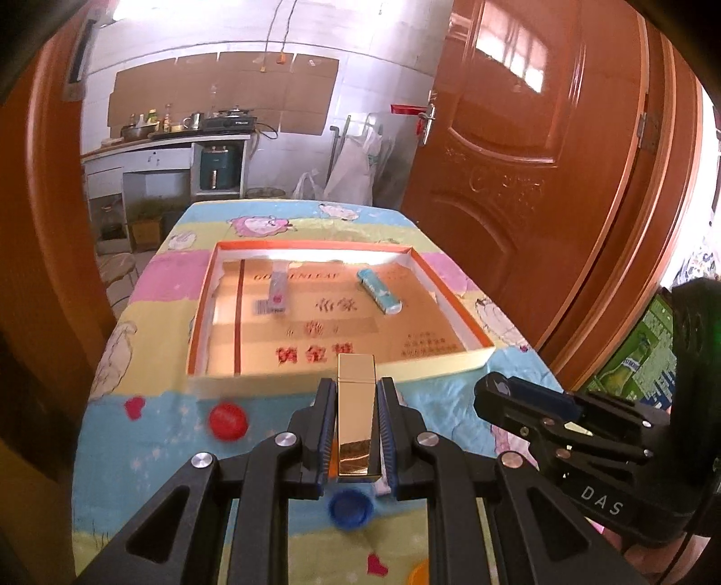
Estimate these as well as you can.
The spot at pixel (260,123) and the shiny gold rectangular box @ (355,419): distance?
roughly 2.099m
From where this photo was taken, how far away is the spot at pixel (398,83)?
roughly 1.595m
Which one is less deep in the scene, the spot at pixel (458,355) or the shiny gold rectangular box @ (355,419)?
the shiny gold rectangular box @ (355,419)
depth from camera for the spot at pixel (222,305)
roughly 0.282m
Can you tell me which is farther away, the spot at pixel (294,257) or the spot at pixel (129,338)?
the spot at pixel (294,257)
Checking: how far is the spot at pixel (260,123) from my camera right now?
roughly 1.518m
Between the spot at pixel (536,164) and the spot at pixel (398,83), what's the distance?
roughly 1.813m
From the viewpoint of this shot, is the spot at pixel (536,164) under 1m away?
yes
